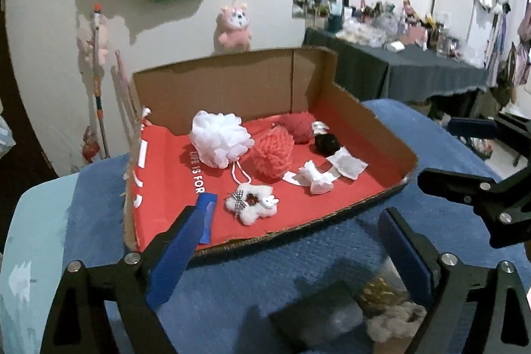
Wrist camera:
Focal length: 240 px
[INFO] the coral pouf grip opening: 55mm
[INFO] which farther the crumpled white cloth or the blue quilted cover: the crumpled white cloth
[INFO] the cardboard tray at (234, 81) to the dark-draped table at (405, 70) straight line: 749mm
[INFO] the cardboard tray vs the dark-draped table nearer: the cardboard tray
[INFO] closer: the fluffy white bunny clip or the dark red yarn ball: the fluffy white bunny clip
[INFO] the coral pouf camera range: 308mm
